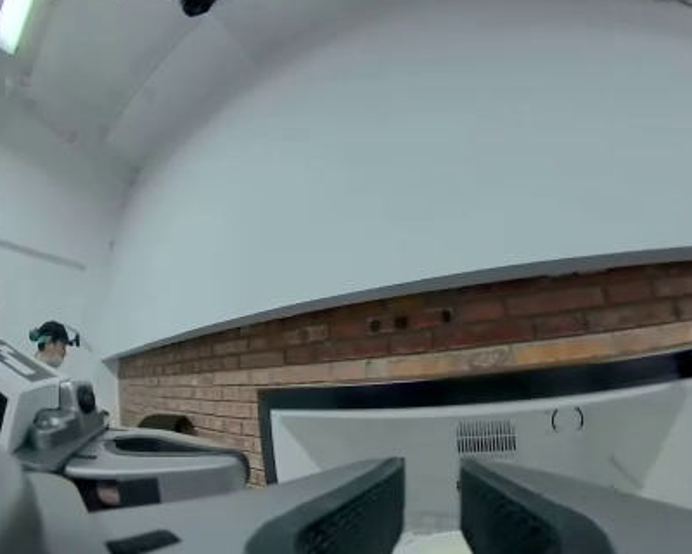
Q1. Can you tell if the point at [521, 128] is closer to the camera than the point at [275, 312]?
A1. Yes.

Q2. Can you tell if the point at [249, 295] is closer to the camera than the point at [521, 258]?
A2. No.

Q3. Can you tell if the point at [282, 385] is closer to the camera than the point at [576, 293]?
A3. No.

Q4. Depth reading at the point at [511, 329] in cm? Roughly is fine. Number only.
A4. 49

